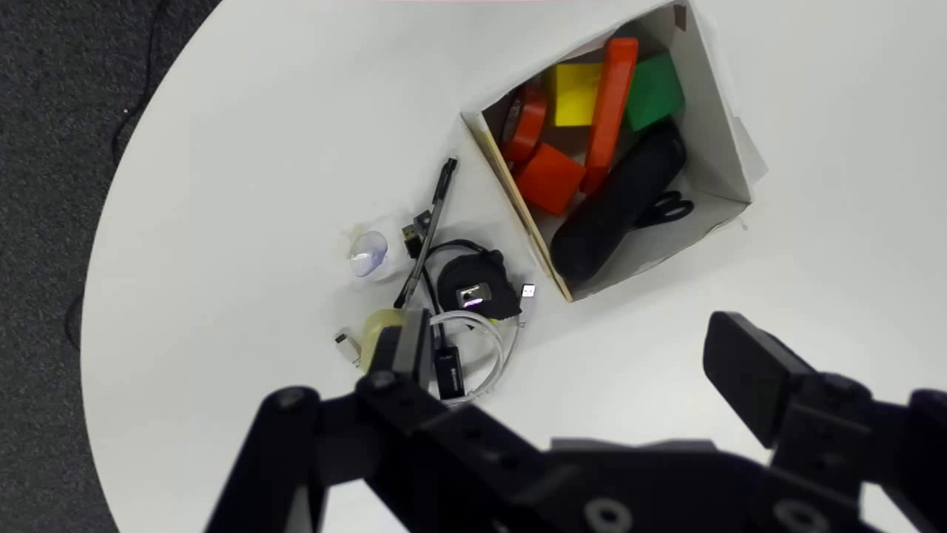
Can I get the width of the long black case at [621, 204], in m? 0.045 m
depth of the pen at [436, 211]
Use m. 0.480 m
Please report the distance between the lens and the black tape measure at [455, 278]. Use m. 0.479 m
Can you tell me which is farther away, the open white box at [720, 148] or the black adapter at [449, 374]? the black adapter
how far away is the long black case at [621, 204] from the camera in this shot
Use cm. 42.7 cm
